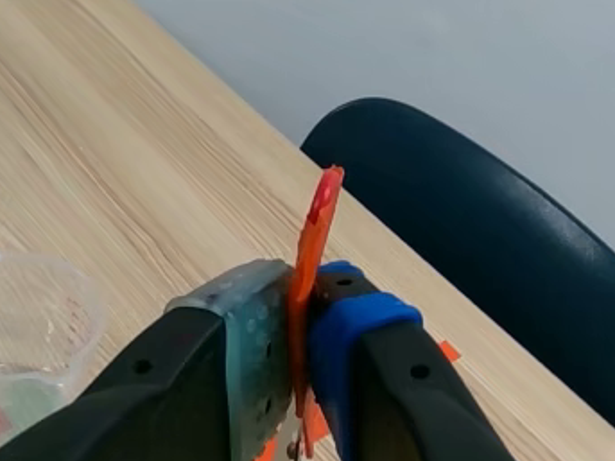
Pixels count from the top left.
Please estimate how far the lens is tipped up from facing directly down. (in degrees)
53 deg
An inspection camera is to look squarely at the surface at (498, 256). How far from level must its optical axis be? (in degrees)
31 deg
